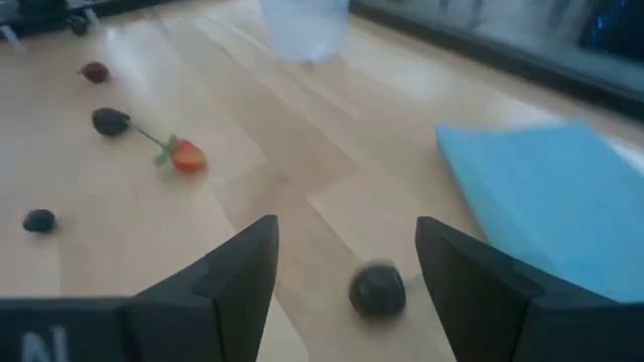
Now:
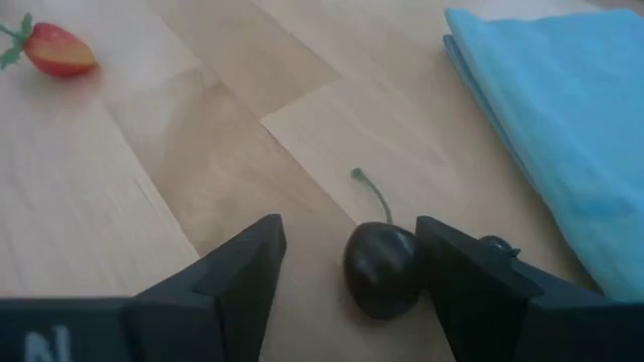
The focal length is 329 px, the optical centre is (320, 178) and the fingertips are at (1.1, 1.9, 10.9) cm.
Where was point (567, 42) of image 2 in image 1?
[525, 148]
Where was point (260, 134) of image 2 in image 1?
[307, 208]
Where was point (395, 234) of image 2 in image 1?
[390, 273]
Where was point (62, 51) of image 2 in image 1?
[190, 157]
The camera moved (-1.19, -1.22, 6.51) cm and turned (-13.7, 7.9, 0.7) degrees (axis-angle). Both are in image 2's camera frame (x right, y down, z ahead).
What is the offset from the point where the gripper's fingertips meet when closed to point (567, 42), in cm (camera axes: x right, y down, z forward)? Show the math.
Same point in image 1: (525, 148)
Lens distortion: small
Without the rotation = (525, 148) rotated by (13.7, -7.9, -0.7) degrees = (474, 68)
Shift in x = 474 - 567 = -93 px
Pixels from centre = 474 - 320 = 154 px
Depth = (focal length · move right - pixels from centre · move ahead) / shift = (329 · (-1.19) - 154 · 6.51) / (-93) = (-391.51 - 1002.54) / (-93) = -1394.05 / (-93) = 15.0 cm
Right of the camera = (x - centre x) · depth / focal length = (567 - 320) · 15.0 / 329 = 11.3 cm
Down from the camera = (y - centre y) · depth / focal length = (42 - 178) · 15.0 / 329 = -6.2 cm
Offset = (right, down, depth) - fingertips = (11.3, -6.2, 15.0) - (1.1, 1.9, 10.9) = (10.2, -8.1, 4.1) cm
Between the fingers? no
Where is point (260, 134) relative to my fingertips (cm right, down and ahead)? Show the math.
Same point in image 1: (307, 208)
Lens distortion: small
Without the rotation = (307, 208) rotated by (13.7, -7.9, -0.7) degrees = (260, 129)
Shift in y = 129 - 134 = -5 px, too small to triangulate
Depth ≈ 13.0 cm
Right of the camera = (x - centre x) · depth / focal length = (260 - 320) · 13.0 / 329 = -2.4 cm
Down from the camera = (y - centre y) · depth / focal length = (134 - 178) · 13.0 / 329 = -1.7 cm
Offset = (right, down, depth) - fingertips = (-2.4, -1.7, 13.0) - (1.1, 1.9, 10.9) = (-3.5, -3.6, 2.1) cm
Between the fingers? no
